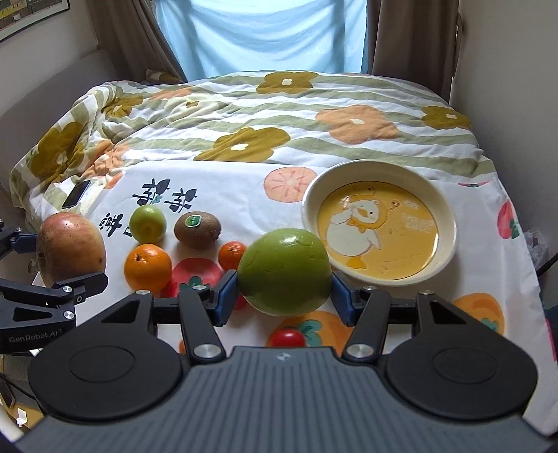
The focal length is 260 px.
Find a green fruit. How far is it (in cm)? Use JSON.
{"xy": [285, 269], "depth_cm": 12.0}
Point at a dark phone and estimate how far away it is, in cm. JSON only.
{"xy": [78, 191], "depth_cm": 73.8}
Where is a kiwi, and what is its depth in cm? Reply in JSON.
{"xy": [196, 228], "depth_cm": 29.8}
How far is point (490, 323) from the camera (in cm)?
21.0
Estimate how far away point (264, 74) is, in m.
1.190
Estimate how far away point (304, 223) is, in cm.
29.1
